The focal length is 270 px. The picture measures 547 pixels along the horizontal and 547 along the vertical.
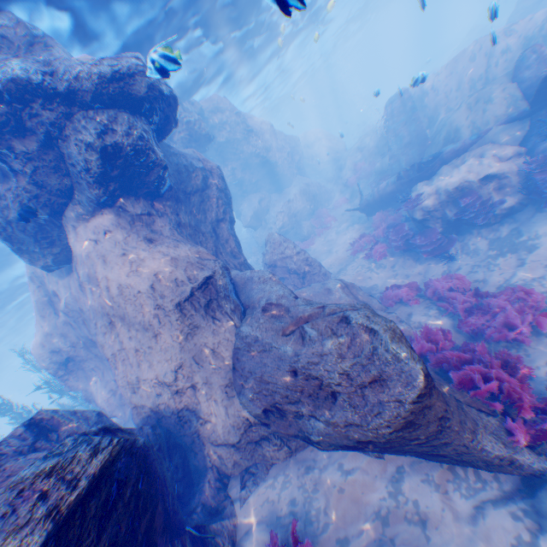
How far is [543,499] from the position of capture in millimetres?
3949

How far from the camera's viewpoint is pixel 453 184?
10.8 m

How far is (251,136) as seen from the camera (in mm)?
21578

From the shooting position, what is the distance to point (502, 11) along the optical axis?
37.6 metres

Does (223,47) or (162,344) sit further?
(223,47)

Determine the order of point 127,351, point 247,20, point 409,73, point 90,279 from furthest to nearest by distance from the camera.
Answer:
point 409,73 → point 247,20 → point 90,279 → point 127,351

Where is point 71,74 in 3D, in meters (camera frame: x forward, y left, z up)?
(6.18, 4.56, 4.49)

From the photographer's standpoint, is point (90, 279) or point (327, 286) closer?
point (90, 279)

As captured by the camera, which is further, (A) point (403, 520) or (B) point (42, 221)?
(B) point (42, 221)

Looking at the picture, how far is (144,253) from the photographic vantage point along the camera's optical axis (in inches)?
288

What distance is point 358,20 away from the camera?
40.4 metres

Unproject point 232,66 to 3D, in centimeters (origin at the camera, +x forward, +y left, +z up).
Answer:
(1931, 287, 1464)

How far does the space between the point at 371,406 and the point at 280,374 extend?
6.02 ft

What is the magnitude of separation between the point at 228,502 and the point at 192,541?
1316mm

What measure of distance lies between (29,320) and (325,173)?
40649 millimetres

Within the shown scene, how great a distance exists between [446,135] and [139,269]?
14626 mm

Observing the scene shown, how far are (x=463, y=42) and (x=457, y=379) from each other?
156 feet

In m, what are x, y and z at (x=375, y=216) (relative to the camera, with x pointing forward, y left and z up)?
(16.27, -6.07, 3.38)

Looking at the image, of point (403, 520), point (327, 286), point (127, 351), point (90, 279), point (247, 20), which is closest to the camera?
point (403, 520)

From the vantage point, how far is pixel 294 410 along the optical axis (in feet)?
17.5

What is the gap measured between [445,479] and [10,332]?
42556 millimetres

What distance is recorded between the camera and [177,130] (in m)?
15.0

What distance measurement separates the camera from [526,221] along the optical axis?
9594 mm
